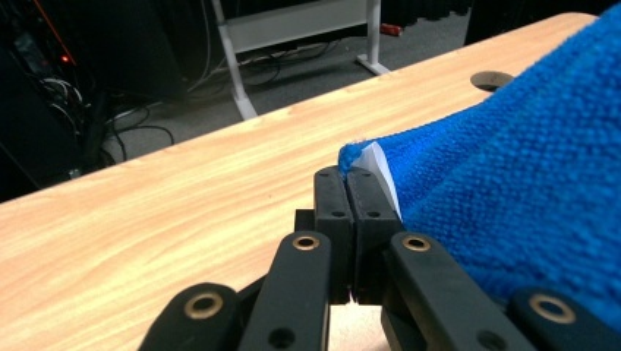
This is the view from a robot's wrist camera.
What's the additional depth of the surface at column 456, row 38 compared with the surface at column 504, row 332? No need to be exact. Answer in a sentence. Depth-wise, the surface at column 456, row 38 exceeds the surface at column 504, row 332 by 193 centimeters.
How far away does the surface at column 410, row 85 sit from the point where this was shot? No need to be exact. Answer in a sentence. In camera coordinates, the surface at column 410, row 85 has a depth of 36 centimeters.
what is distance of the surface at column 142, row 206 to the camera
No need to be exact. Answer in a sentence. The surface at column 142, row 206 is at a depth of 27 centimeters.
